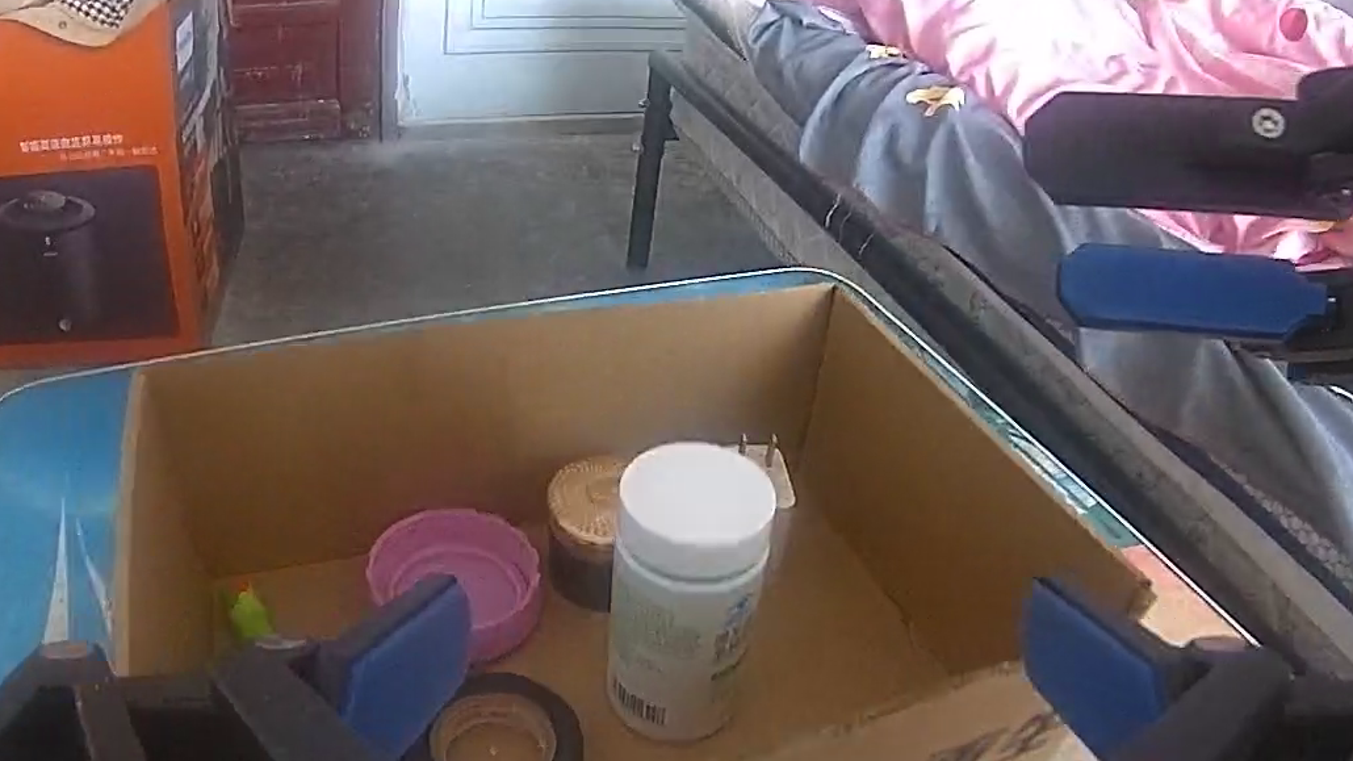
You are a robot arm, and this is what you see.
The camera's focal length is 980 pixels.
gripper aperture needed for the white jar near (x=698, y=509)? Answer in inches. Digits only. 1.9
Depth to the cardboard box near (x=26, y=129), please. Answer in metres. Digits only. 1.007
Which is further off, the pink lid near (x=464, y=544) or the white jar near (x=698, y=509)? pink lid
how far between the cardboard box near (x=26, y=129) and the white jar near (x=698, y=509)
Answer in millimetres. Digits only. 1210
